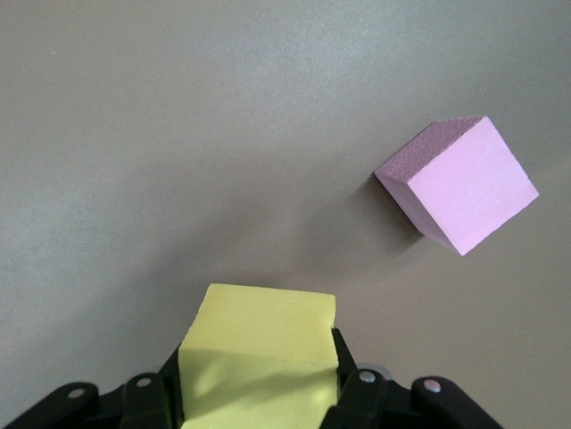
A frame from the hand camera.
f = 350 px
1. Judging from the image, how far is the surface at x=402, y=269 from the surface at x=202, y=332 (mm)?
about 193 mm
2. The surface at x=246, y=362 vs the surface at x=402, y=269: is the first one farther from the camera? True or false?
false
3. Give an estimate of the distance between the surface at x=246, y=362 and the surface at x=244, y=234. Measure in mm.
about 146 mm
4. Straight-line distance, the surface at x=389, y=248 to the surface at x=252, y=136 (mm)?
about 136 mm
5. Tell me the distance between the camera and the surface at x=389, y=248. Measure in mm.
about 272 mm
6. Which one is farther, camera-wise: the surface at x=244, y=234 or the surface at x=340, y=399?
the surface at x=244, y=234
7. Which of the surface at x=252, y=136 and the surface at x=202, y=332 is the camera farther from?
the surface at x=252, y=136
